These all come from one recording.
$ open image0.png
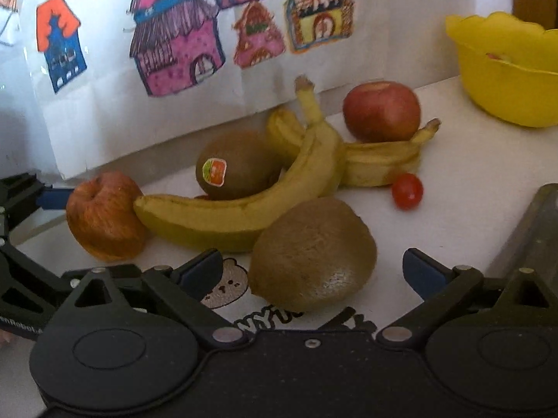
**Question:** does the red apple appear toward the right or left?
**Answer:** Right

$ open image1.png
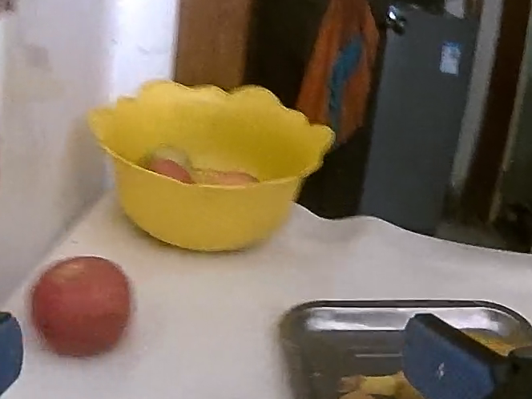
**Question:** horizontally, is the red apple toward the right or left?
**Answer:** Left

